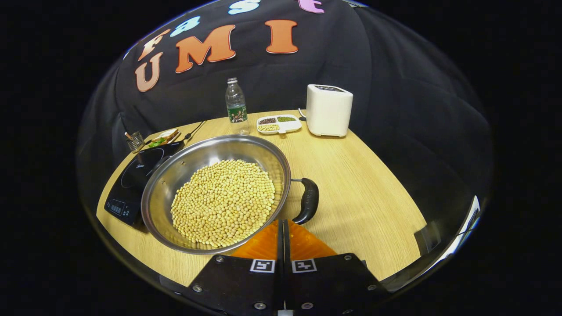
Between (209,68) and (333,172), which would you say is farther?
(209,68)

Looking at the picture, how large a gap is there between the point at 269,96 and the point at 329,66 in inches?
14.96

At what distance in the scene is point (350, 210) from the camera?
0.215 metres

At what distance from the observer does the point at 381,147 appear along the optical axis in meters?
0.702

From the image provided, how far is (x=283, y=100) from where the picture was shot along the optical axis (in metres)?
0.683

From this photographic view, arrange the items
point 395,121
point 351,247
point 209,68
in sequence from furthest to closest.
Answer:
1. point 395,121
2. point 209,68
3. point 351,247

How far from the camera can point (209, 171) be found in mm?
276

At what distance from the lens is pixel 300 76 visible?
598 mm

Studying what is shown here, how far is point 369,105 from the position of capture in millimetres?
672

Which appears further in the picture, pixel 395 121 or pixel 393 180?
pixel 395 121

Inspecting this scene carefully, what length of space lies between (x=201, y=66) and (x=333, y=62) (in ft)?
2.270

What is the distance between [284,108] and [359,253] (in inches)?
29.65

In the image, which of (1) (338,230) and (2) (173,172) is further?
(2) (173,172)

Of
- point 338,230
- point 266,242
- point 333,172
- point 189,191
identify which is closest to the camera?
point 266,242

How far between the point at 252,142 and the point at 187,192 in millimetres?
183

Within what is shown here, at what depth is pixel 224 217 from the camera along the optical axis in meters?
0.199

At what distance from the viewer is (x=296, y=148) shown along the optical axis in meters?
0.379

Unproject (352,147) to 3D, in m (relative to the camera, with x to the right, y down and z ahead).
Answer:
(0.208, -0.048, 0.375)

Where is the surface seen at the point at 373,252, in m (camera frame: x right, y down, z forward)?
(0.144, 0.161, 0.138)

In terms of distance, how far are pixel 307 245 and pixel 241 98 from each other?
1.413ft

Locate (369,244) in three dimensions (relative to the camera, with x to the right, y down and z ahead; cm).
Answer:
(13.9, 14.9, 15.3)

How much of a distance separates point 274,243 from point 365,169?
29.7 cm

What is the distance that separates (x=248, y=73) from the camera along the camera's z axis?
0.559 m
